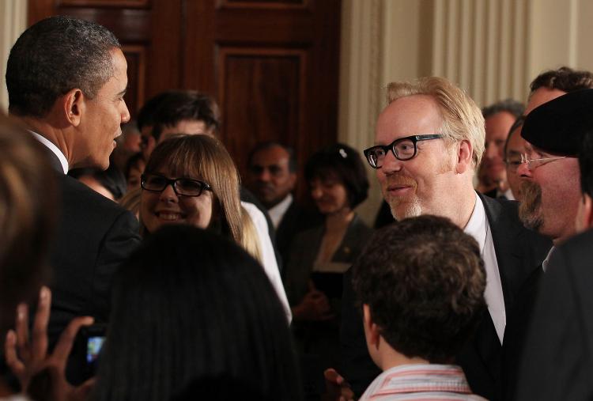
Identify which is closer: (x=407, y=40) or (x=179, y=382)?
(x=179, y=382)

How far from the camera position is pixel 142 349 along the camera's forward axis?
1381 mm

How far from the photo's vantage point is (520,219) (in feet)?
8.53

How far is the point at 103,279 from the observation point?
2143 millimetres

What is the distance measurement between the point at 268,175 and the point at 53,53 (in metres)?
3.17

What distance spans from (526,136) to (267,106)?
3.74 meters

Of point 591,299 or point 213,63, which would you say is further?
point 213,63

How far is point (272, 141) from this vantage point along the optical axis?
5.71 meters

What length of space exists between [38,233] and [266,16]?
4.91m

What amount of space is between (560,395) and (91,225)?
1180mm

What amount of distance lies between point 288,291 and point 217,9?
2.02 meters

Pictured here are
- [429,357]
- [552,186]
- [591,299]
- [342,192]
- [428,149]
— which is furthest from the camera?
[342,192]

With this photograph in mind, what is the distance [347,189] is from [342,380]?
8.65 ft

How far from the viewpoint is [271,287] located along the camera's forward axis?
4.87 feet

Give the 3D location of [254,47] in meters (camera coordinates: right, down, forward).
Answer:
(-0.27, -0.96, 5.98)

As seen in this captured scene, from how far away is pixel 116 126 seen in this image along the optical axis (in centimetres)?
258

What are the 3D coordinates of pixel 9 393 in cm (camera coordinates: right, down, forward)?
(-35, 23, 116)

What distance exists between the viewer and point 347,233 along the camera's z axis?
15.7ft

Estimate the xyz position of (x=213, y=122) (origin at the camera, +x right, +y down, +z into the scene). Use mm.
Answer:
(-375, -352, 4281)

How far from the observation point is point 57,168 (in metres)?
2.34

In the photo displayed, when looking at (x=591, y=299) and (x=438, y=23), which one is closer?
(x=591, y=299)

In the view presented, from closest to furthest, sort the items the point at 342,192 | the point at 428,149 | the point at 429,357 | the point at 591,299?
the point at 591,299 → the point at 429,357 → the point at 428,149 → the point at 342,192

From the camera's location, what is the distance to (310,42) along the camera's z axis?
5.94 m
